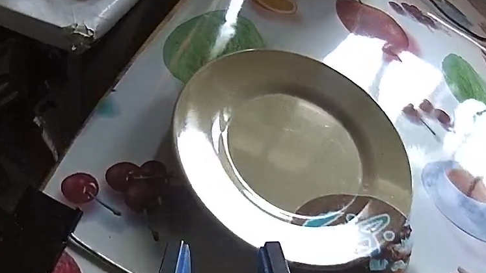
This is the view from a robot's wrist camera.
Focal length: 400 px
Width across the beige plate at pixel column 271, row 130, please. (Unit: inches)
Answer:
Somewhere near 5.4 in.
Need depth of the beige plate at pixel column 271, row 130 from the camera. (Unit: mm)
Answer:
About 238 mm from the camera.
